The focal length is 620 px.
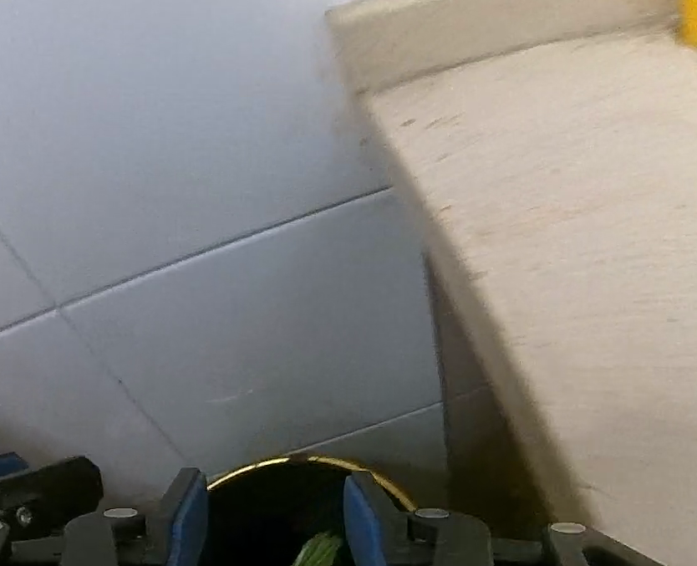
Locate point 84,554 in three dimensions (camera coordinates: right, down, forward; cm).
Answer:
(-3.6, 3.7, 7.4)

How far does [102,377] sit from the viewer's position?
405 millimetres

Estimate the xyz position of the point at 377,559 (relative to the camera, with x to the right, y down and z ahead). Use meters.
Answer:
(0.005, 0.043, 0.091)

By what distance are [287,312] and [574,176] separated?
0.748 ft

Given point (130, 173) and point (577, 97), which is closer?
point (577, 97)

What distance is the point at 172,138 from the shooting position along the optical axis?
29.9 centimetres

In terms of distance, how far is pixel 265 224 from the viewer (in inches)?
13.94

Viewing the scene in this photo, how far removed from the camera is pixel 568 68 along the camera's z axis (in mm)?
277

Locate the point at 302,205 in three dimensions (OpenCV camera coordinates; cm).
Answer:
(-2.6, -4.4, 35.1)

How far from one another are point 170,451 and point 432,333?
23.4cm

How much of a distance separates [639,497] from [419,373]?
1.133ft

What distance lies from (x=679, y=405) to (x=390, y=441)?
420 mm

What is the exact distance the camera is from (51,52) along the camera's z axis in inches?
9.71

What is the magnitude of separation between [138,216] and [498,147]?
19.2 centimetres

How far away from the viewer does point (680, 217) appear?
205mm

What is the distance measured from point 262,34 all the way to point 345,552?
0.463 meters

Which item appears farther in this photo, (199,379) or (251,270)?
(199,379)

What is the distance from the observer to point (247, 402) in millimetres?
466

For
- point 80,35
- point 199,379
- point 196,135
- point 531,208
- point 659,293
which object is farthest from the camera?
point 199,379

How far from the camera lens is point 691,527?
5.42 inches

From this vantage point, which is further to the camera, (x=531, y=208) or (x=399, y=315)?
(x=399, y=315)

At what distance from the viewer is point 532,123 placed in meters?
0.254

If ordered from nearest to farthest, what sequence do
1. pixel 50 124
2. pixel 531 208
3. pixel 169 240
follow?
pixel 531 208 < pixel 50 124 < pixel 169 240
